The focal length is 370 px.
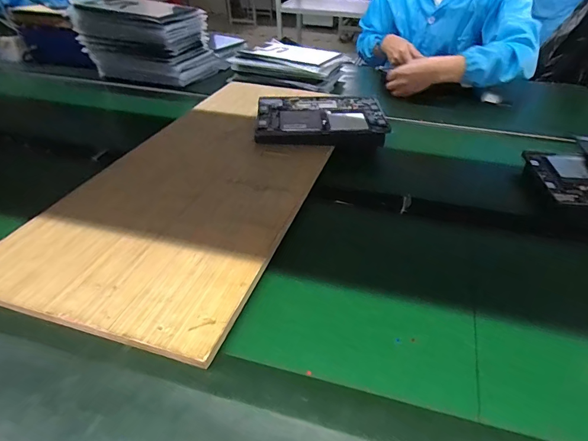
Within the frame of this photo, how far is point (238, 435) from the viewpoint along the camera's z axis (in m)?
0.331

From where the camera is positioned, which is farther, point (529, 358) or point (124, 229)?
point (124, 229)

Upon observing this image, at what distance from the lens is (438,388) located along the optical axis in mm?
362

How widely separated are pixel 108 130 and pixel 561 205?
1037mm

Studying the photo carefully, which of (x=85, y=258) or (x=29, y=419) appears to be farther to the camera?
(x=85, y=258)

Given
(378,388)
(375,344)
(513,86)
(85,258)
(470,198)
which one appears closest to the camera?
(378,388)

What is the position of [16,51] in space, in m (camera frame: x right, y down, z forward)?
(-0.766, -0.470, 1.105)

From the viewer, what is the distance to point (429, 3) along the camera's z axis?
1.037 meters

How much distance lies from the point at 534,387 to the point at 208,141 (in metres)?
0.614

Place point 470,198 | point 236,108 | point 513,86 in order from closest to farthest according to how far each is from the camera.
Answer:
point 470,198
point 236,108
point 513,86

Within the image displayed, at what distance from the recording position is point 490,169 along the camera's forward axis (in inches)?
27.08

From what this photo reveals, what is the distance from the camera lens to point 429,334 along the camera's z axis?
0.406 metres

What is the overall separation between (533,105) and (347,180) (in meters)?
1.117

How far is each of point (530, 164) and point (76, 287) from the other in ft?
2.354

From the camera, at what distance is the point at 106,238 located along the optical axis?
0.518 metres

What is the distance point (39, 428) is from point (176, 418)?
124 mm

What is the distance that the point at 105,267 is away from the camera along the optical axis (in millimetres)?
477

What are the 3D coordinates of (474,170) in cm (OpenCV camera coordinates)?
(35.3, -9.9, 69.9)

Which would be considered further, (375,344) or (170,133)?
(170,133)

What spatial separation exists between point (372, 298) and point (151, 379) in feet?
0.836

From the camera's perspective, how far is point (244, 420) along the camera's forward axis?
0.340 meters

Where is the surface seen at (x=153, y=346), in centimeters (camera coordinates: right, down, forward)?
(-14.1, 12.8, 39.0)

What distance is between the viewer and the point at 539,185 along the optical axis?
0.594 metres
